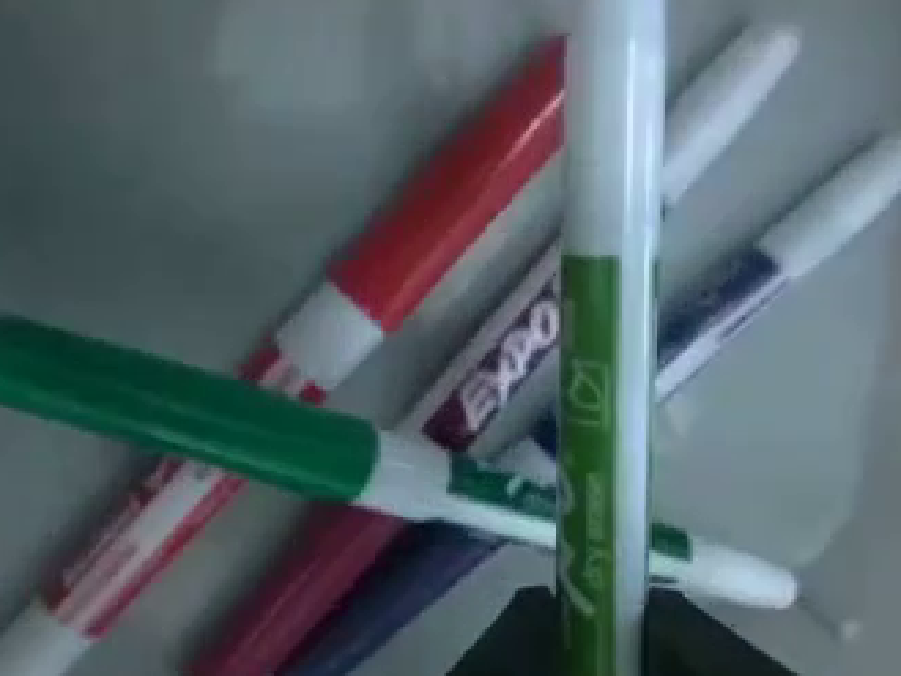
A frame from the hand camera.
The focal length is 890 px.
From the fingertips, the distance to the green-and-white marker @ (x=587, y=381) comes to 3.2 cm.
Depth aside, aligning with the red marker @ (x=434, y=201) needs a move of 2.3 cm left and 4.7 cm up.
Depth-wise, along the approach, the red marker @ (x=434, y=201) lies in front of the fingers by 3.6 cm.
